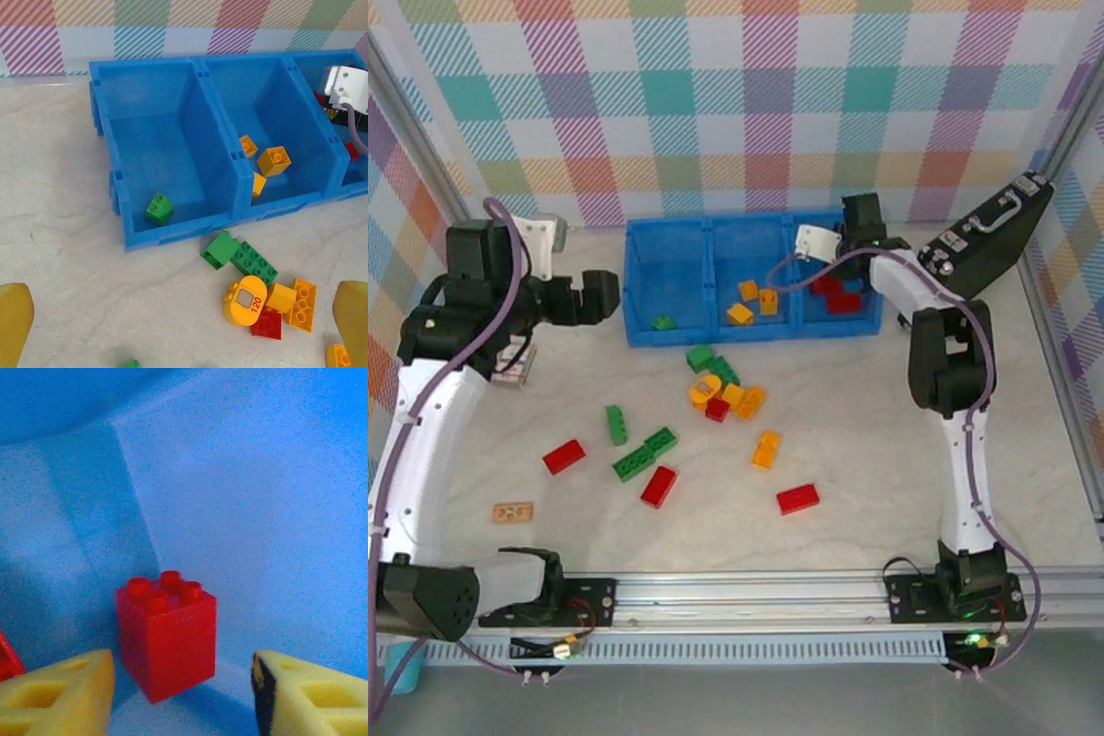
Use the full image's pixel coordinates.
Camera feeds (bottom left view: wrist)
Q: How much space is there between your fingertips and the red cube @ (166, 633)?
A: about 1.6 cm
